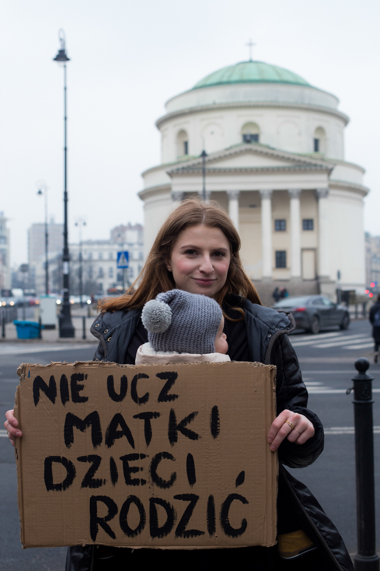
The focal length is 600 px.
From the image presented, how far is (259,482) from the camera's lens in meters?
2.04

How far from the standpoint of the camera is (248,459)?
2029mm

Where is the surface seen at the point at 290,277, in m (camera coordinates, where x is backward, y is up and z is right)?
(-57.50, 0.76, 9.66)

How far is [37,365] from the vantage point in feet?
6.87

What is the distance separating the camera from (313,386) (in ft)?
35.9

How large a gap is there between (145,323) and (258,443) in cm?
56

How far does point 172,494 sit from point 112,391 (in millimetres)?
402

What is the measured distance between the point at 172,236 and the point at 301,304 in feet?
72.0

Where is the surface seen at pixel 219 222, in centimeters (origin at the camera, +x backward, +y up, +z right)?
(-249, 26, 12)

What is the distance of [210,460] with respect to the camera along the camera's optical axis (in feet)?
6.66

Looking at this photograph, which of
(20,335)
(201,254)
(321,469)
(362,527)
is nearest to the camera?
(201,254)

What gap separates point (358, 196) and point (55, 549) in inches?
2705

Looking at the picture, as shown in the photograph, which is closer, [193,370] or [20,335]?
[193,370]

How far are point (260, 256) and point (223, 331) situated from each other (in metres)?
61.5

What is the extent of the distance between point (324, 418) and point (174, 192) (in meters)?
53.3

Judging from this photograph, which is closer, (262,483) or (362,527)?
(262,483)

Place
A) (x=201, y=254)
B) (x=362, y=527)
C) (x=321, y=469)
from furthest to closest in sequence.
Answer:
(x=321, y=469), (x=362, y=527), (x=201, y=254)

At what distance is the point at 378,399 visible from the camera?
9570 mm

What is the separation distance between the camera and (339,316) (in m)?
25.9

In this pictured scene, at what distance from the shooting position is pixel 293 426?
2084 mm

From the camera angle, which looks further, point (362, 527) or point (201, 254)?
point (362, 527)

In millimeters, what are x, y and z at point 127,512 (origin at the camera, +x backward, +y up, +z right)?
(-2055, -779, -215)

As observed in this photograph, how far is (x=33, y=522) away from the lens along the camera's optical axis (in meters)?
2.07
